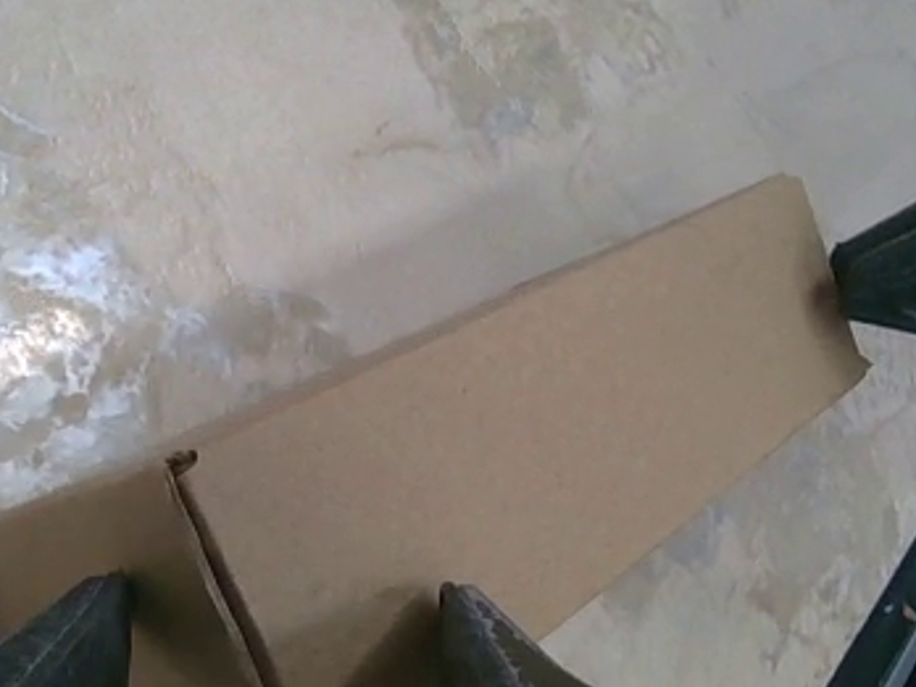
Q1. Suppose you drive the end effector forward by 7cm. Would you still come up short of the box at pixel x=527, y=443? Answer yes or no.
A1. No.

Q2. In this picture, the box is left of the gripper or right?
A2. The box? right.

